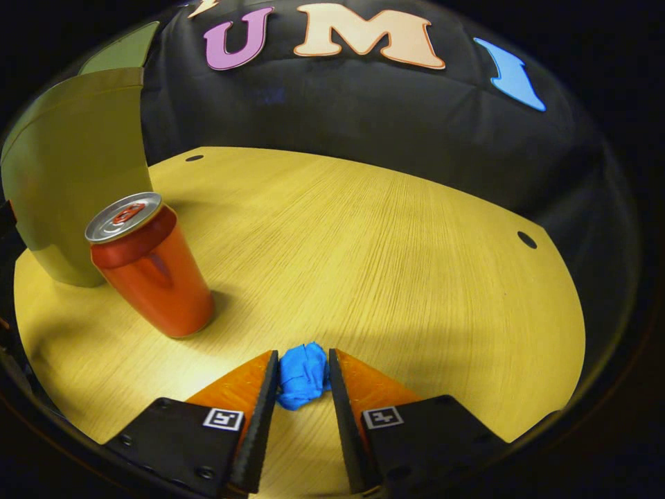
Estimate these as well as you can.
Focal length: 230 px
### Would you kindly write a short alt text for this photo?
A two-fingered gripper reaches toward a small blue object on a table, with a red can nearby.

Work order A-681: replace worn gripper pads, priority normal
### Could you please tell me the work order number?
A-681

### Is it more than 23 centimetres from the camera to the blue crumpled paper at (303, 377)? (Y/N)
N

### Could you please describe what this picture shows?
A wide-angle view shows a gripper with black and orange fingers around a crumpled blue item on a yellowish table, with a red can and a green object to the left and colourful letters on a dark backdrop behind.

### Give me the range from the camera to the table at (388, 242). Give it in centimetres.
26.4 centimetres

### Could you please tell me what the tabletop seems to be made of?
Wood or wood-look laminate

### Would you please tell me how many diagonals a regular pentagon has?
A regular pentagon has five diagonals.

